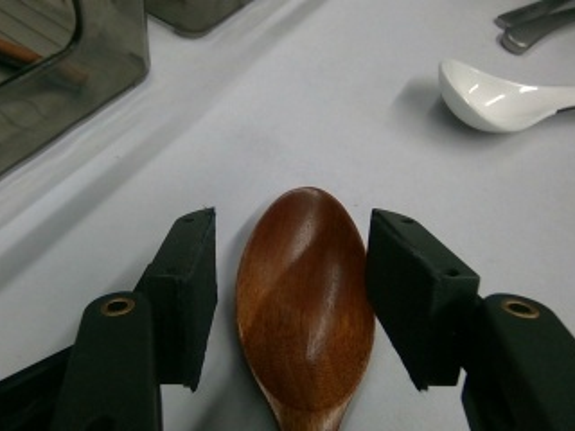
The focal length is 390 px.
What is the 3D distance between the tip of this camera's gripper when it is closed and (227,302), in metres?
0.03

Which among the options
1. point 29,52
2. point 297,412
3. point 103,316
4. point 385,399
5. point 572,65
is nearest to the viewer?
point 103,316

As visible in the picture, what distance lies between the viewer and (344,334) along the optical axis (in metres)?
0.10

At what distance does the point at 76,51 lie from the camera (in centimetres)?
12.3

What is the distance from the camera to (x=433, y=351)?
0.232 ft

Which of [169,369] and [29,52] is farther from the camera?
[29,52]

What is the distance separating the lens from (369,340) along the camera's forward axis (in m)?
0.10

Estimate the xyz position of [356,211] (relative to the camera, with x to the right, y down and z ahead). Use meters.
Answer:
(0.026, -0.002, 0.152)

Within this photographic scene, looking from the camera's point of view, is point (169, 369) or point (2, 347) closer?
point (169, 369)

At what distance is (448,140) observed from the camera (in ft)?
0.61

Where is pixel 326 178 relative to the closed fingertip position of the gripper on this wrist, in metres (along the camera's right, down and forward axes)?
(0.013, -0.021, 0.045)

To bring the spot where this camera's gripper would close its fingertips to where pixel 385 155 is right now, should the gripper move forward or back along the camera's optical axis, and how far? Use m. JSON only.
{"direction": "forward", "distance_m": 0.059}

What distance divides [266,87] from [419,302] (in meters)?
0.13

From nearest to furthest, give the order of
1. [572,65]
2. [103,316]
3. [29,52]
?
[103,316], [29,52], [572,65]

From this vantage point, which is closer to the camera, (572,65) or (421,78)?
(421,78)

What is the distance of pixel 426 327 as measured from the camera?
71 millimetres

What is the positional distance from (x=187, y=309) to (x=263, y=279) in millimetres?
35

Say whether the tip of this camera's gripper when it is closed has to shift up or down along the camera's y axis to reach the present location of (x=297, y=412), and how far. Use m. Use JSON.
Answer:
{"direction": "down", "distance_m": 0.038}

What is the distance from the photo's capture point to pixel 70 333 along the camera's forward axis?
107mm

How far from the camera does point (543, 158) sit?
0.19m

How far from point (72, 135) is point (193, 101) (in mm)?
51

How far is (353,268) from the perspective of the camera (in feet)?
0.34

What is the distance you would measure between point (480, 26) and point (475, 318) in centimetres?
24.3

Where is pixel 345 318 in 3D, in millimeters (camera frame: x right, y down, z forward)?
(14, 26, 98)

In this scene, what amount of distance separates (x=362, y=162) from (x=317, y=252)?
0.07 metres

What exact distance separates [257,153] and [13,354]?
10.6 centimetres

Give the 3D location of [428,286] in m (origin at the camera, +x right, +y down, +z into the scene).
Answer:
(0.025, 0.012, 0.070)
